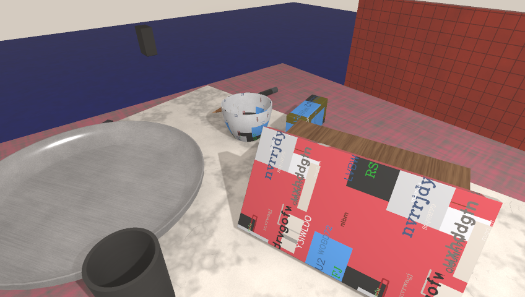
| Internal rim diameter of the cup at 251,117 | 0.064 metres |
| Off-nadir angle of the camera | 55 degrees |
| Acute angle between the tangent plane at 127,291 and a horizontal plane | 89 degrees |
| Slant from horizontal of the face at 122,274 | 89 degrees |
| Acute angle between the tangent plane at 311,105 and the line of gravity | 90 degrees |
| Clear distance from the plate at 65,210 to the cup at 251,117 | 0.051 metres |
